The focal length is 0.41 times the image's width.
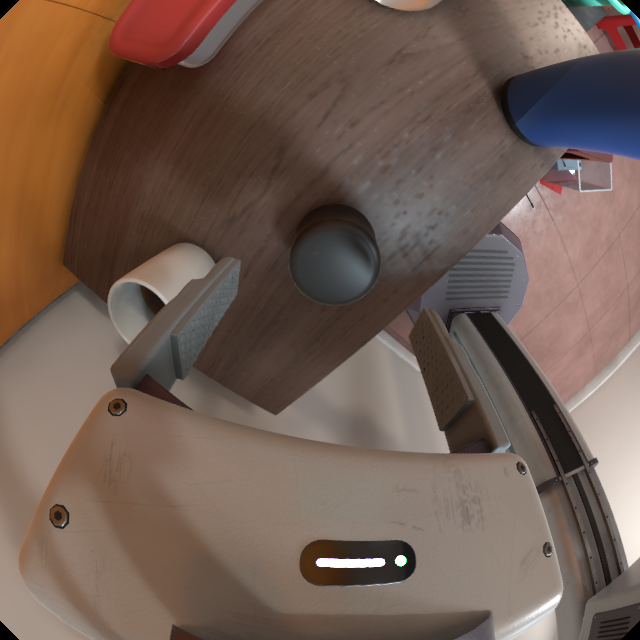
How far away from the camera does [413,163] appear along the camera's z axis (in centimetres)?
19.4

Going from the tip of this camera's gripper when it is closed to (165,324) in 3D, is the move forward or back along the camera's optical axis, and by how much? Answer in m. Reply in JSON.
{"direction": "back", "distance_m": 0.068}

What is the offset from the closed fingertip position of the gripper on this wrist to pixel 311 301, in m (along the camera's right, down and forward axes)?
(-0.015, -0.008, 0.130)

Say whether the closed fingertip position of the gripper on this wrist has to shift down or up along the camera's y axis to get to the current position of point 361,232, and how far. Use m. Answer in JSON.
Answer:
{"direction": "up", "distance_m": 0.049}

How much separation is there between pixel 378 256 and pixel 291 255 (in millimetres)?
62

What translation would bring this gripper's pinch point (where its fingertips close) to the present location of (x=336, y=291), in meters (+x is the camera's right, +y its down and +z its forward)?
(0.006, -0.010, 0.049)

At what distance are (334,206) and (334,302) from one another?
83 mm

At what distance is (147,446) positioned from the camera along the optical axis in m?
0.035

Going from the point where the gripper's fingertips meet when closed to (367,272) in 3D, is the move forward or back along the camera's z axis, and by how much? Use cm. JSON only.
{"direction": "forward", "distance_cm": 4.0}

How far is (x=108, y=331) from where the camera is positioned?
35.4 cm

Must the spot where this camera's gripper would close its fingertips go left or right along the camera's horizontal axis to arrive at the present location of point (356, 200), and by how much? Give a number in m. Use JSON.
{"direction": "right", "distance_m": 0.026}

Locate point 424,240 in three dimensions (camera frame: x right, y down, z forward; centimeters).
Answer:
(10.0, -7.6, 23.2)

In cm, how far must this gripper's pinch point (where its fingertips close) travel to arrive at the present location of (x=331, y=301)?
5.5

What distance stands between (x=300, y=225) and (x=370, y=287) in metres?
0.080

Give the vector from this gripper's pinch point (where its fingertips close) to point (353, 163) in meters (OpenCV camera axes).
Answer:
(0.023, -0.124, 0.054)

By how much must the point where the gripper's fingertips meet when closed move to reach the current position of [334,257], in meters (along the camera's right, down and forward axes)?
(0.004, -0.033, 0.035)

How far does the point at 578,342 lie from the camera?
3.942 ft

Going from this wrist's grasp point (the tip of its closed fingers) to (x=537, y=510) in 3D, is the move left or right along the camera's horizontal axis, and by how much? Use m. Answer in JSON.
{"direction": "right", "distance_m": 0.046}

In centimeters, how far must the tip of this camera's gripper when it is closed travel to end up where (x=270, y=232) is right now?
12.8

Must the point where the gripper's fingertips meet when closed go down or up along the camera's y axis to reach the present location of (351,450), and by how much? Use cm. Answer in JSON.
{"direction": "down", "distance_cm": 3.6}
